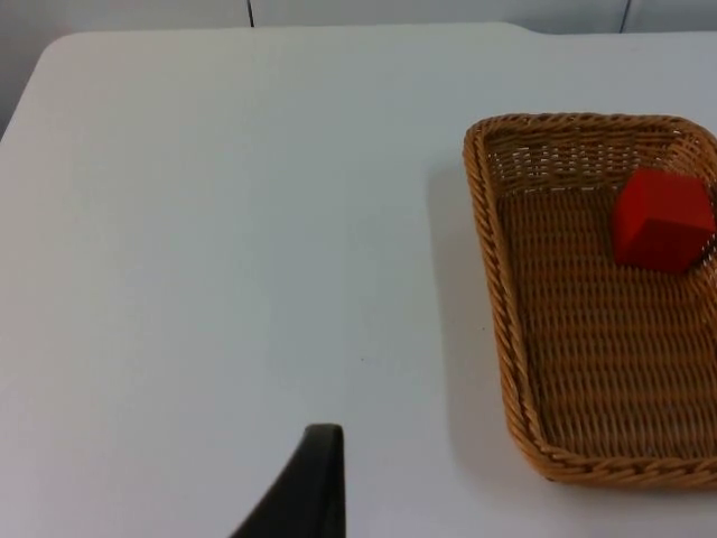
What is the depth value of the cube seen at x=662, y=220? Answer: Roughly 45.2 cm from the viewpoint.
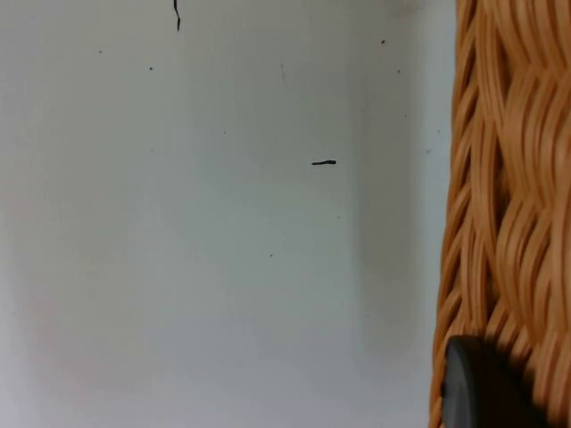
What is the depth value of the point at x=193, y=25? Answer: Roughly 25.3 cm from the viewpoint.
